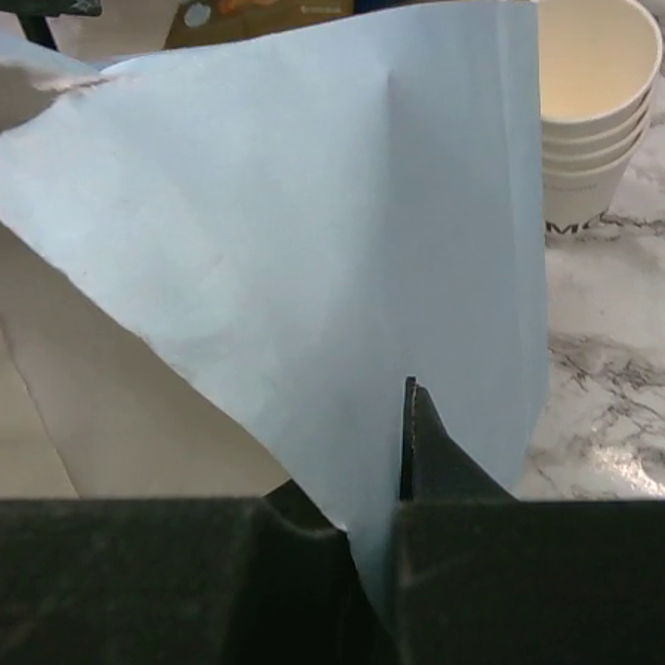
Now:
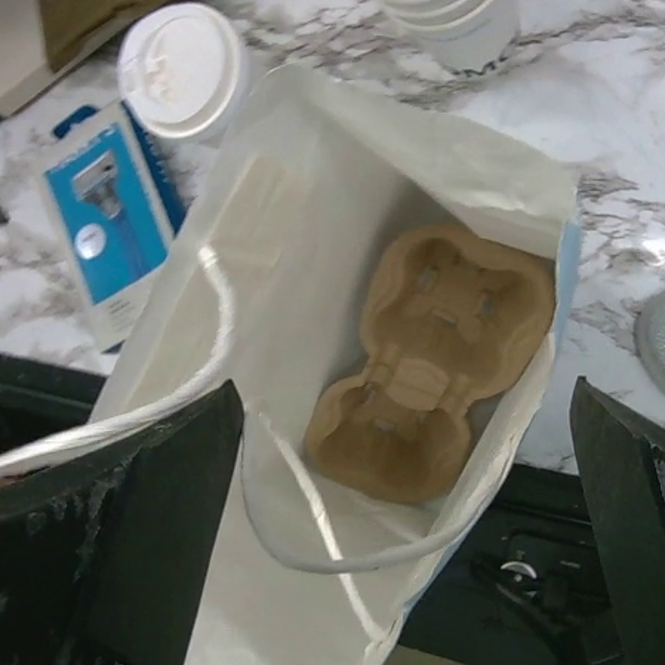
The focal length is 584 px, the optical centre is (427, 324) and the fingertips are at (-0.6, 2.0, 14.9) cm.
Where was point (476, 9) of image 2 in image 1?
[590, 170]
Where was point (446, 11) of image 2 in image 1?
[566, 160]
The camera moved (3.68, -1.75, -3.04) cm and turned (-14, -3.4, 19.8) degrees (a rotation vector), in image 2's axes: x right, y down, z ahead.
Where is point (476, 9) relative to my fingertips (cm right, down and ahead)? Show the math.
Match in image 1: (590, 170)
Lens distortion: small
With the camera's turn undone = (590, 170) rotated by (14, 3.4, -19.8) degrees = (552, -60)
Disparity in x = 552 - 476 = 76 px
Pixels from centre = 552 - 427 = 125 px
Depth = (focal length * move right - pixels from centre * move ahead) / disparity = (584 * 3.68 - 125 * (-3.04)) / 76 = (2149.12 - (-380)) / 76 = 2529.12 / 76 = 33.3 cm
Right of the camera ~ 2.8 cm
Down from the camera ~ -18.2 cm
Offset = (right, down, depth) - fingertips = (2.8, -18.2, 33.3) - (-0.6, 2.0, 14.9) = (3.4, -20.2, 18.4) cm
Would the fingertips close on that exact spot? no
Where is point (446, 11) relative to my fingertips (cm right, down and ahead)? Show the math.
Match in image 1: (566, 160)
Lens distortion: small
With the camera's turn undone = (566, 160) rotated by (14, 3.4, -19.8) degrees = (522, -61)
Disparity in x = 522 - 446 = 76 px
Pixels from centre = 522 - 427 = 95 px
Depth = (focal length * move right - pixels from centre * move ahead) / disparity = (584 * 3.68 - 95 * (-3.04)) / 76 = (2149.12 - (-288.8)) / 76 = 2437.92 / 76 = 32.1 cm
Right of the camera ~ 1.1 cm
Down from the camera ~ -17.4 cm
Offset = (right, down, depth) - fingertips = (1.1, -17.4, 32.1) - (-0.6, 2.0, 14.9) = (1.7, -19.4, 17.2) cm
Would the fingertips close on that exact spot? no
